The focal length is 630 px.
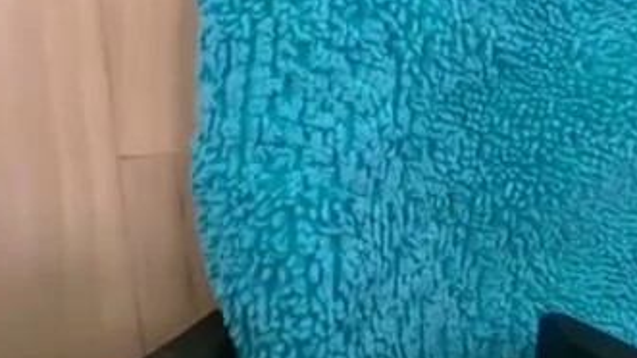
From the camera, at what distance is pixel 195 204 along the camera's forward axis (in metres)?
0.100

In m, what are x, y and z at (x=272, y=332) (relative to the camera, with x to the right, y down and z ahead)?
(-0.007, 0.022, 0.089)

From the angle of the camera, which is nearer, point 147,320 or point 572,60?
point 147,320

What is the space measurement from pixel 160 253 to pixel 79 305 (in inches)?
0.54

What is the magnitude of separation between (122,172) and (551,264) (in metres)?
0.074

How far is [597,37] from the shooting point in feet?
0.385

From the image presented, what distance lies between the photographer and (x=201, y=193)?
0.307 feet

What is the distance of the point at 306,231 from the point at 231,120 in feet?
0.066

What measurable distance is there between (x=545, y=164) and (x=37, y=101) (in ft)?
0.275

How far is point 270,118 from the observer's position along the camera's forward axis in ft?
0.315

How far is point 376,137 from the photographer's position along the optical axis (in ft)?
0.329

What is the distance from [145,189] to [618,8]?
9.3 centimetres

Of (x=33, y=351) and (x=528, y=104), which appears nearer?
(x=33, y=351)

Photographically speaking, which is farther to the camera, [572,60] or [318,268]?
[572,60]

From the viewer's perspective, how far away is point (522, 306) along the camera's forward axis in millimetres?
106

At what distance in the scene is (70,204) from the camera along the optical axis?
94 mm

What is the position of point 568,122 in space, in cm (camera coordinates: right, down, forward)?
(4.6, -1.0, 11.3)

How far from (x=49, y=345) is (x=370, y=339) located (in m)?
0.047

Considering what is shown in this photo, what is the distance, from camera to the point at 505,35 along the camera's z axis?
0.364 feet

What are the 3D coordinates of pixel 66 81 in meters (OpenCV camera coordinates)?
(-0.038, -0.014, 0.097)

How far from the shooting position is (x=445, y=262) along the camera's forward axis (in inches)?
4.04
